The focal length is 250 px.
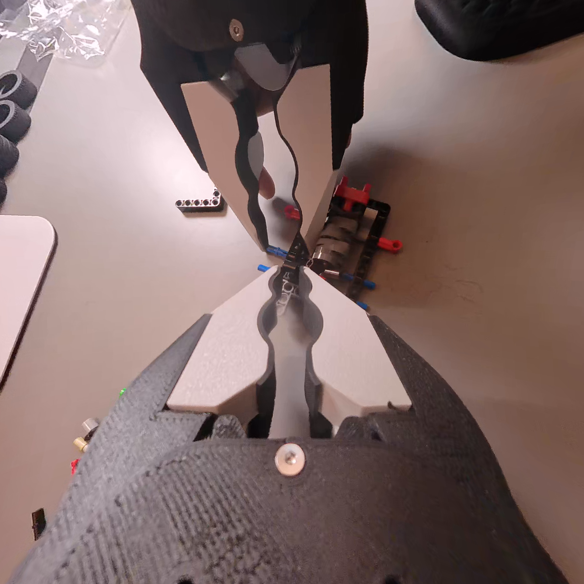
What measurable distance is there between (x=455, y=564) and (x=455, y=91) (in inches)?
11.34

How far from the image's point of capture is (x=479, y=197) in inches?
6.99

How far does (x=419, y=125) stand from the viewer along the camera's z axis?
20.0 cm

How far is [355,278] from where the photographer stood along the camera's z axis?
168mm

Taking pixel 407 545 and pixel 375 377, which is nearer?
pixel 407 545

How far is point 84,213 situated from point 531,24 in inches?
15.78

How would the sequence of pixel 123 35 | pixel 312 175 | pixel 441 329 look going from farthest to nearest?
pixel 123 35, pixel 441 329, pixel 312 175

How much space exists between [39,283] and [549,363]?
0.378m

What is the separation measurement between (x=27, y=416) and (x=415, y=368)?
0.869 feet

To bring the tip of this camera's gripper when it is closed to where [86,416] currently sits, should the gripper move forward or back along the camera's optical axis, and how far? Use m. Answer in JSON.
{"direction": "forward", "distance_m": 0.023}

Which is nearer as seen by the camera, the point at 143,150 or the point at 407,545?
the point at 407,545

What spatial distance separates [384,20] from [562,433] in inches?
14.12

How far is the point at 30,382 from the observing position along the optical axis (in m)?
0.188

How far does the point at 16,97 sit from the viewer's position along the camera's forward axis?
10.54 inches

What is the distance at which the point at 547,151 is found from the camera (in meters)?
0.179

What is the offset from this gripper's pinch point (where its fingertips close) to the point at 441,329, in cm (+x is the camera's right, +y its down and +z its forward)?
(9.7, 3.9, 0.6)

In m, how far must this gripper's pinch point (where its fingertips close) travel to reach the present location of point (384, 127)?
0.154

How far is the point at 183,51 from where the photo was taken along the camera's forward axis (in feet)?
0.341

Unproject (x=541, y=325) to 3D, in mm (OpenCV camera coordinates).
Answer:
(154, 20, 151)

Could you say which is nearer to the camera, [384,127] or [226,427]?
[226,427]

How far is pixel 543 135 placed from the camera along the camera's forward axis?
0.183m

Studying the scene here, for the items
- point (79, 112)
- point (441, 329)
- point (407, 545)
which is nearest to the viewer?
point (407, 545)

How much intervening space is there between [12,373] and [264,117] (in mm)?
298

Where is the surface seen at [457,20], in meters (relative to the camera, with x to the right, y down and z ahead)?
(0.136, -0.224, 0.202)

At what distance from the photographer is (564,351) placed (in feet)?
0.478

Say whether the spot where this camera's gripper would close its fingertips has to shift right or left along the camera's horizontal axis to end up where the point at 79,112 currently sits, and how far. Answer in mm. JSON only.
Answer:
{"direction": "left", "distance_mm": 226}

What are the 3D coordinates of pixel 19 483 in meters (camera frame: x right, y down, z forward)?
(-0.188, 0.132, 0.169)
